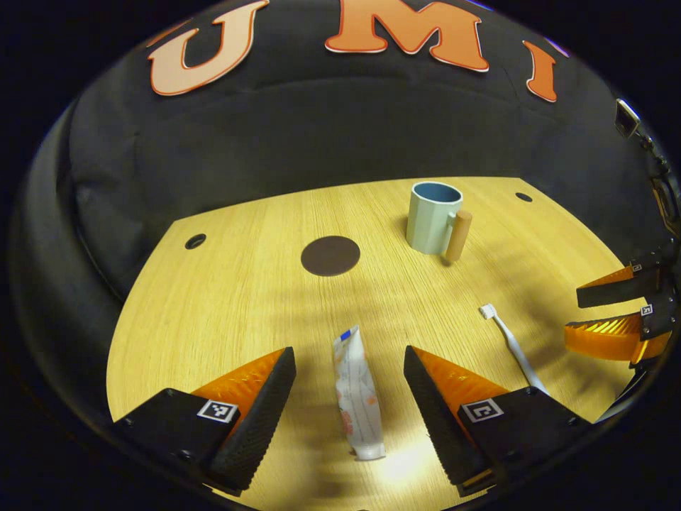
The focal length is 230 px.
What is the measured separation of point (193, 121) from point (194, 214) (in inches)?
10.39

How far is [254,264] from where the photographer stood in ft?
1.051

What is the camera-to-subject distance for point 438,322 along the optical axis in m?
0.215

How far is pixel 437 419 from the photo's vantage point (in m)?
0.069

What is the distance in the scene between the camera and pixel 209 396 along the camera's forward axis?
0.075 m

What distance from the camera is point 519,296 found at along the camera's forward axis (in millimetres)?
219

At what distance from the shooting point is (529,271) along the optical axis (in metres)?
0.246

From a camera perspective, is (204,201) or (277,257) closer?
(277,257)

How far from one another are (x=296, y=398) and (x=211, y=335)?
0.136m

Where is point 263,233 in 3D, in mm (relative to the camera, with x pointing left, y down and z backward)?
(137, -45, -385)

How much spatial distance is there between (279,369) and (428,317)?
0.554ft

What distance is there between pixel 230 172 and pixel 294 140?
0.157 m

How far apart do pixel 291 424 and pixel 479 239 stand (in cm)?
37.2

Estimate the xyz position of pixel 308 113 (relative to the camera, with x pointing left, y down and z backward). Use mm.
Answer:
(63, -306, -349)

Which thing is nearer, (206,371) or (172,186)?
(206,371)

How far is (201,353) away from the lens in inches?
8.17

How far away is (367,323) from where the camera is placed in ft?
0.745

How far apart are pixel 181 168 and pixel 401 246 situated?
1.608 feet

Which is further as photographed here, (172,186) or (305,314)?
(172,186)

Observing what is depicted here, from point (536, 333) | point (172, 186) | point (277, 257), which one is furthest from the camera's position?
point (172, 186)

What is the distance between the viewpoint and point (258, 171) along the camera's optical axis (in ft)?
1.413

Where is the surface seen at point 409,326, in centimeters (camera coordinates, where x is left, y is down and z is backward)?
(-7.1, 8.4, -21.7)

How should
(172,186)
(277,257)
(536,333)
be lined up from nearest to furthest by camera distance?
(536,333), (277,257), (172,186)
